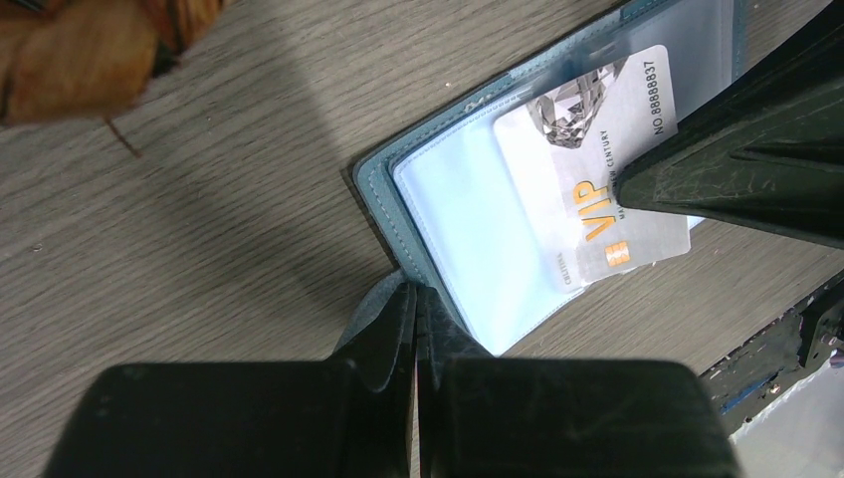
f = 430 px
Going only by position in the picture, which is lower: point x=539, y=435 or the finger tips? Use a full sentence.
In the picture, point x=539, y=435 appears lower than the finger tips.
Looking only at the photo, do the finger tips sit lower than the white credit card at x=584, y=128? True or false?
True.
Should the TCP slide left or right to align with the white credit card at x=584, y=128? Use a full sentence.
The white credit card at x=584, y=128 lies to the gripper's right.
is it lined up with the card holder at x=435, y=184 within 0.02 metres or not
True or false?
False.
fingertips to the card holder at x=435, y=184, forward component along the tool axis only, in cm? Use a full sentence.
The approach depth from the fingertips to the card holder at x=435, y=184 is about 1.8 centimetres.
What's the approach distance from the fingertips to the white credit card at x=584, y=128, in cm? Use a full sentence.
Moving straight along its axis, the tool tip reaches the level of the white credit card at x=584, y=128 after 3.6 centimetres.
